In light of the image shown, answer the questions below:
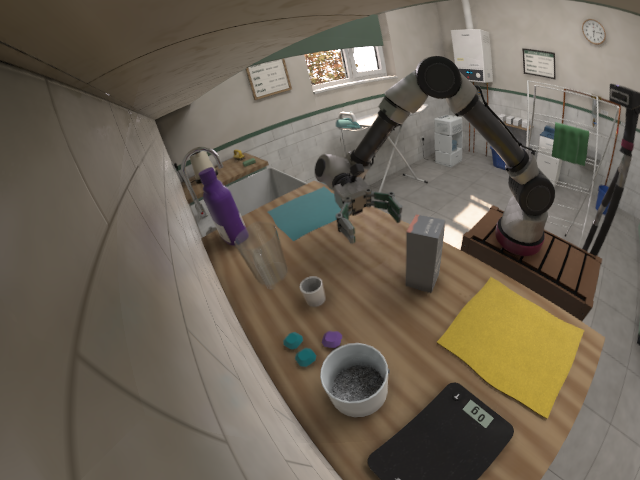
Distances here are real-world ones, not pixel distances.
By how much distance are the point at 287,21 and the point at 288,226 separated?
0.782 meters

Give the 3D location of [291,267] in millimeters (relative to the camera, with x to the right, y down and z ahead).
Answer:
(-85, 82, 764)

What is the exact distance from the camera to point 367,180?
2.984 m

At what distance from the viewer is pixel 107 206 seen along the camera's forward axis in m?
0.125

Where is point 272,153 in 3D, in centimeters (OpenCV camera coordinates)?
(-42.6, -77.5, 220.3)

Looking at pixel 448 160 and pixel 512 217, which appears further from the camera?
pixel 448 160

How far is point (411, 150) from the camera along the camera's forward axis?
10.529ft

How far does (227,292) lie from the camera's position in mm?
731

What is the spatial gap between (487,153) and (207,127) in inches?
145.40

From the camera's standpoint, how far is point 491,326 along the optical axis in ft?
1.498

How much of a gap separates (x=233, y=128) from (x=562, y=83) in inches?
144.73

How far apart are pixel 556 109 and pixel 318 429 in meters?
3.786

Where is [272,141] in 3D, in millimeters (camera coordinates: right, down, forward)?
(-421, -873, 2152)

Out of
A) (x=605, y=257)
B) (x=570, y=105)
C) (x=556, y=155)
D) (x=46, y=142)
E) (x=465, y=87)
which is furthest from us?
(x=570, y=105)

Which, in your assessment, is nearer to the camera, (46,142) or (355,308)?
(46,142)

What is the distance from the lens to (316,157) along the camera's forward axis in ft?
8.114

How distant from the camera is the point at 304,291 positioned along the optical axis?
0.601m

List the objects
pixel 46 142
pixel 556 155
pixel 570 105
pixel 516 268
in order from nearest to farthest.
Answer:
pixel 46 142 < pixel 516 268 < pixel 556 155 < pixel 570 105

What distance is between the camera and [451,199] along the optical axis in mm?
2451

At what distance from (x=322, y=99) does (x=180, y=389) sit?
2555mm

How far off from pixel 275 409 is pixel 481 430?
346mm

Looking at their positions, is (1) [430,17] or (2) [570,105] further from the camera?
(1) [430,17]

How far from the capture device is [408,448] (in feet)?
1.016
